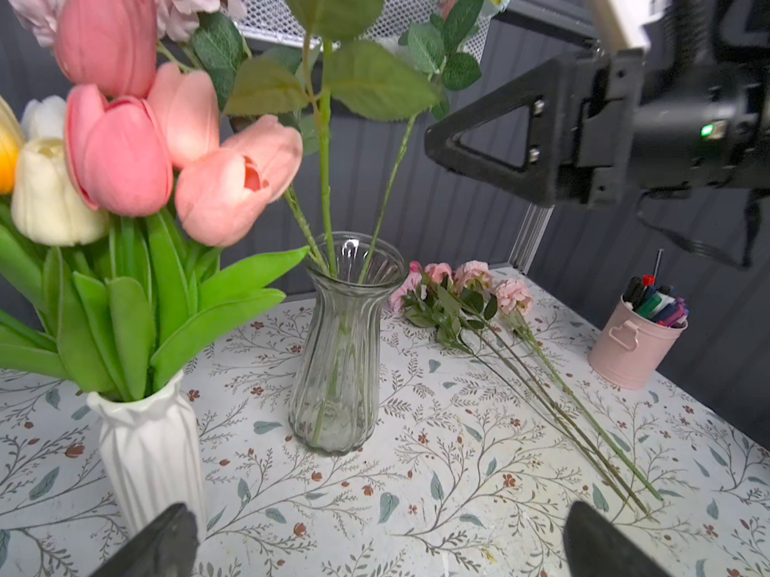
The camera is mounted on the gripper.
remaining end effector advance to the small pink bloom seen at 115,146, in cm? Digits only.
8.7

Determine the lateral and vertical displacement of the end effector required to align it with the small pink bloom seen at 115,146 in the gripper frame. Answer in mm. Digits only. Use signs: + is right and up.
-96, 74

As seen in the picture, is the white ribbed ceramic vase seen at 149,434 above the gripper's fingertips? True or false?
True

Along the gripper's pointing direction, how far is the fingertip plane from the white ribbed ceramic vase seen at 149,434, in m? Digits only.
0.113

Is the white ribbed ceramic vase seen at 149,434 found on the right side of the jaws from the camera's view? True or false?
False

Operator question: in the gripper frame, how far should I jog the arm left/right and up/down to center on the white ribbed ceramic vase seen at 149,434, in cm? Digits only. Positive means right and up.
-14.0, -8.4

